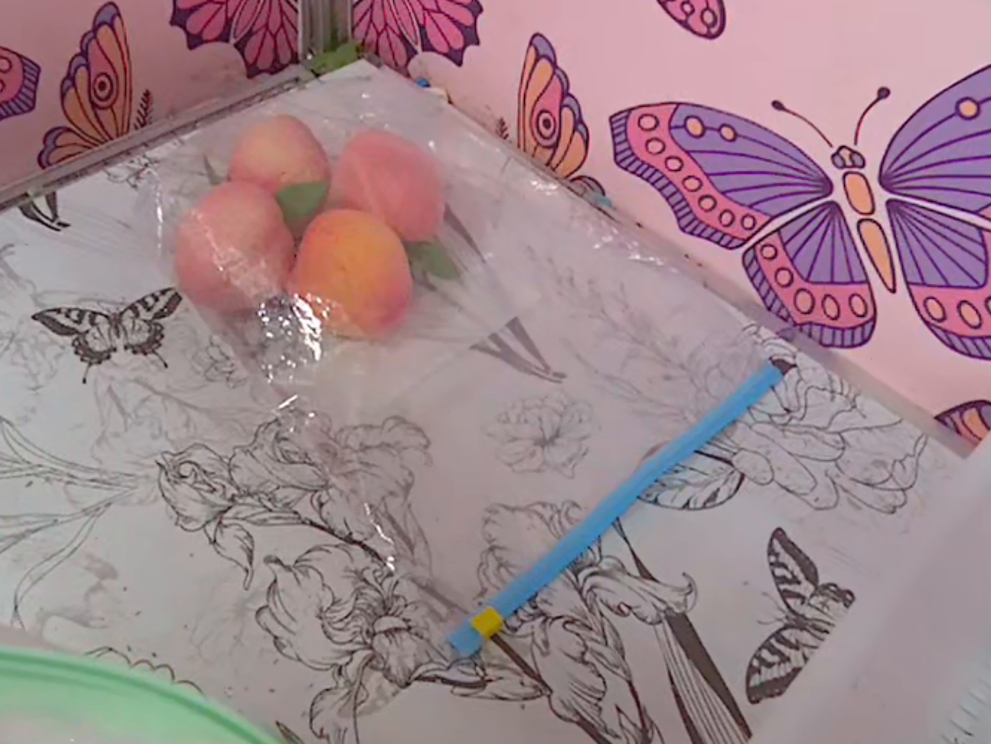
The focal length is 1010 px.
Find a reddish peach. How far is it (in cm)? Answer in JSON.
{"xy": [384, 176], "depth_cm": 60.2}
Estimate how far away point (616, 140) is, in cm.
70.2
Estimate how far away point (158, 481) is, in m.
0.52
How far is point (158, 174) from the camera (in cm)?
69.8
